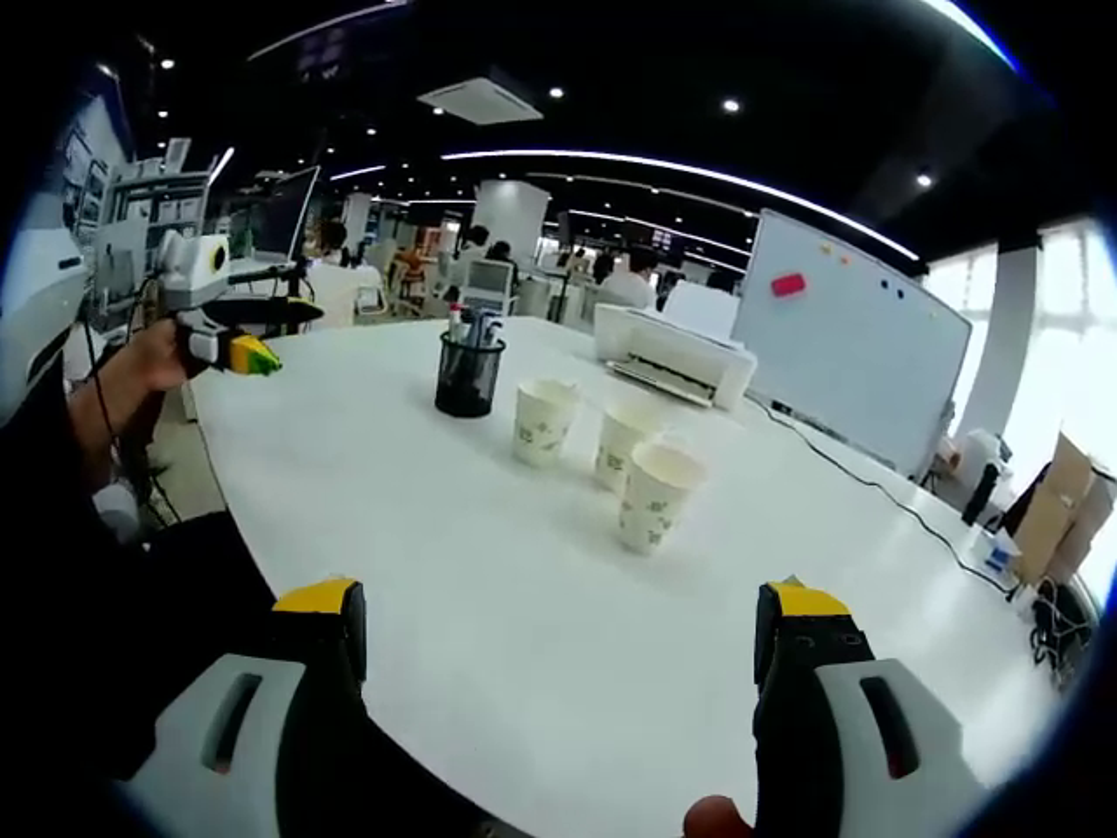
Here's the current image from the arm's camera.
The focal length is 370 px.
* **depth order the white paper cup at pixel (545, 402) vs the pen holder - farther:** The pen holder.
* **the white paper cup at pixel (545, 402) real width:** 0.058 metres.
* **the white paper cup at pixel (545, 402) real-world length:** 0.104 metres.
* **point-to-point distance the pen holder at pixel (466, 367)–the white paper cup at pixel (545, 402):** 0.138 metres.
